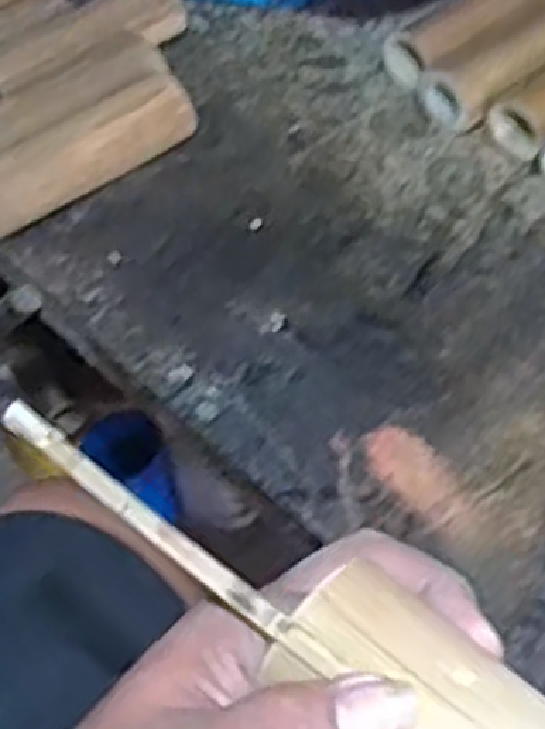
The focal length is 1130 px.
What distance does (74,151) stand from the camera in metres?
0.829

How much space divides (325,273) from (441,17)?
256 millimetres

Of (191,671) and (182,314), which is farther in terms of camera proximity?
(182,314)

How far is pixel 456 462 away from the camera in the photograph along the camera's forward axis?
67.5 cm

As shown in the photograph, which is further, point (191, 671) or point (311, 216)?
point (311, 216)

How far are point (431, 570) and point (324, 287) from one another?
1.468 feet

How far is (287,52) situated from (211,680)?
729 mm

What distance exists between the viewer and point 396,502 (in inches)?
26.00

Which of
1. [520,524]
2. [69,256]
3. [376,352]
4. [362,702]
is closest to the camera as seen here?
[362,702]

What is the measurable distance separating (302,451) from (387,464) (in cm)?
5.2

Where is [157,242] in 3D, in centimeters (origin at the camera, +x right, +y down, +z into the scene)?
(-8.4, -8.9, 81.8)

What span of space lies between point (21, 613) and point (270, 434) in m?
0.177

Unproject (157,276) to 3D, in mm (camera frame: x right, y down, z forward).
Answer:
(-82, -63, 799)

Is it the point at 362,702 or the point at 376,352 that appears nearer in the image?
the point at 362,702

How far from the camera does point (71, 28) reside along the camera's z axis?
2.985ft

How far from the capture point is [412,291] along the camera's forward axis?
2.505 ft

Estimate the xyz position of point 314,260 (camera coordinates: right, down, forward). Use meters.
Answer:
(0.029, -0.073, 0.791)

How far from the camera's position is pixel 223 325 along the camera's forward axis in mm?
758

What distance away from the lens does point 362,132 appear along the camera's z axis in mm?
879

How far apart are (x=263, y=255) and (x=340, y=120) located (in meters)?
0.161

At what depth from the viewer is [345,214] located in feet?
2.676

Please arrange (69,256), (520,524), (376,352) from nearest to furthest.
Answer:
(520,524) < (376,352) < (69,256)

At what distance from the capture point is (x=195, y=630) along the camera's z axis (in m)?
0.321
